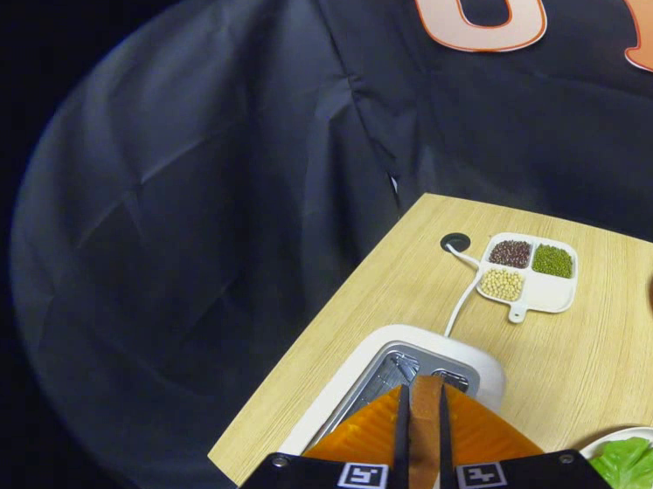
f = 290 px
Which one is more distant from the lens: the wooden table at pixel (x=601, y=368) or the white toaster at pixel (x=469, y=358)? the wooden table
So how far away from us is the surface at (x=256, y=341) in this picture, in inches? approx. 35.4 inches
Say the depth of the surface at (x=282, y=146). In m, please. approx. 0.772 meters
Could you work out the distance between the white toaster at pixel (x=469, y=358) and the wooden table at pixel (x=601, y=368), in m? approx. 0.252 meters
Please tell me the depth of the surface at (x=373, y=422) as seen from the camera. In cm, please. approx. 9.6 centimeters
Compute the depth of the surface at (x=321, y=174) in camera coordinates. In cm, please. approx. 82.0 centimeters
